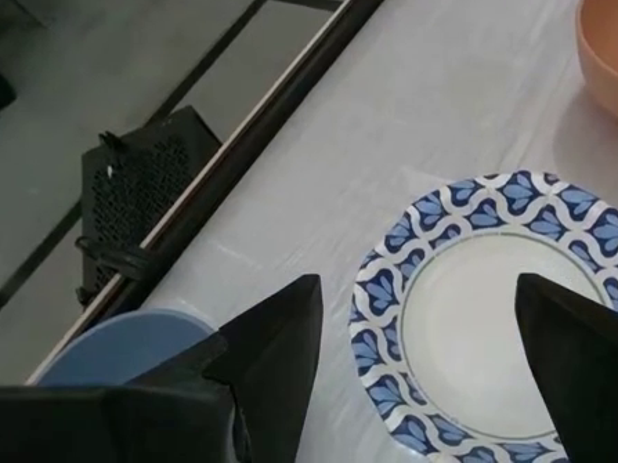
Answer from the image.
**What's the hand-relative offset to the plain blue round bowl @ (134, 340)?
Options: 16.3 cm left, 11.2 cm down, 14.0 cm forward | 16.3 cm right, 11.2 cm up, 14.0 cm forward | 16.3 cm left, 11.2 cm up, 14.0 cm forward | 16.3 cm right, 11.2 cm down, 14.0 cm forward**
16.3 cm left, 11.2 cm down, 14.0 cm forward

